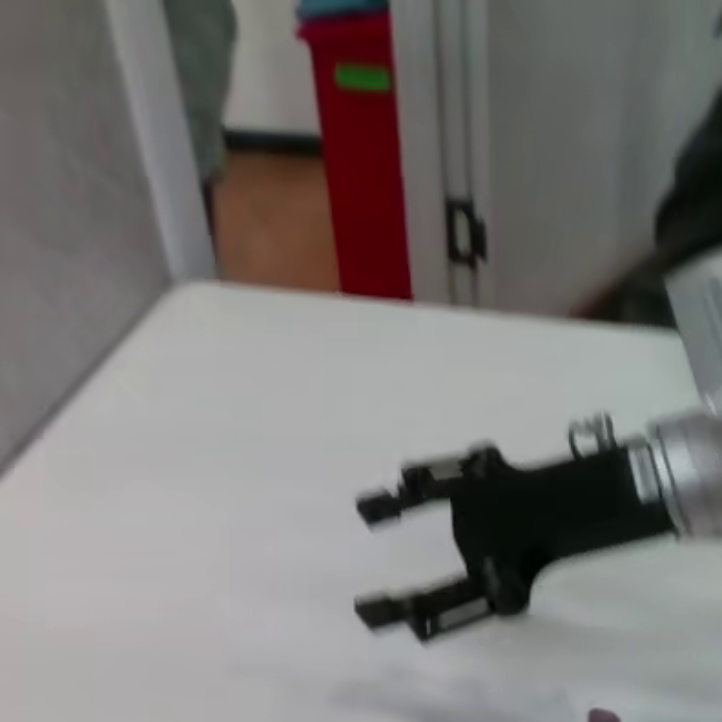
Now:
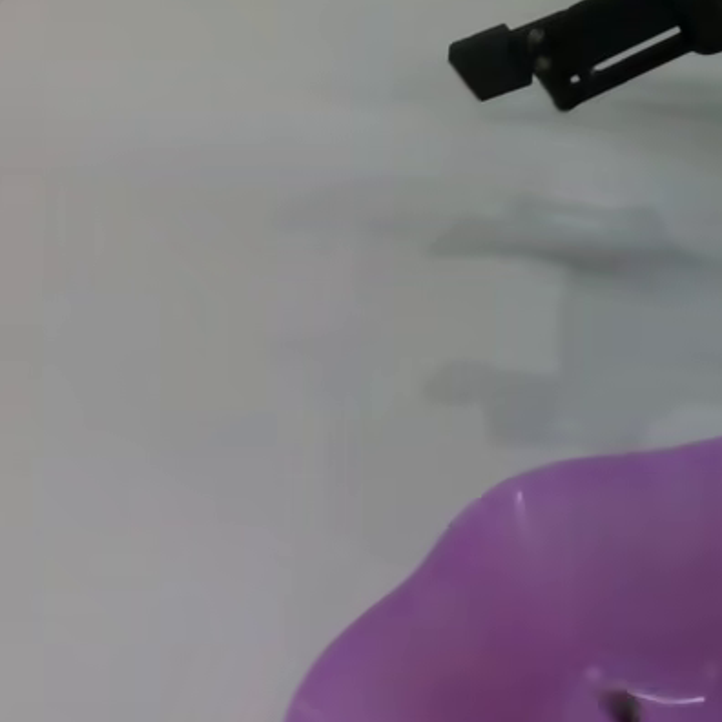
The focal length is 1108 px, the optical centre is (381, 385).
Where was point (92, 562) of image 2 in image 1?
out of view
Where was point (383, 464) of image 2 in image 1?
out of view
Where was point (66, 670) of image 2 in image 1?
out of view
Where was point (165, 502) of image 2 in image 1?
out of view
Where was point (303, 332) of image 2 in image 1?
out of view
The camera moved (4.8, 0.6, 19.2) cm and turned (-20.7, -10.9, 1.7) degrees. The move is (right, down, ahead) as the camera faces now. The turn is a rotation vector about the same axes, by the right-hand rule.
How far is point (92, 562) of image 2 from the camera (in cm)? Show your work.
In image 1: out of view, so can't triangulate
Estimated depth ≈ 35.4 cm
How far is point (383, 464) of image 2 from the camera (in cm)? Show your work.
In image 1: out of view, so can't triangulate
Estimated depth ≈ 34.4 cm
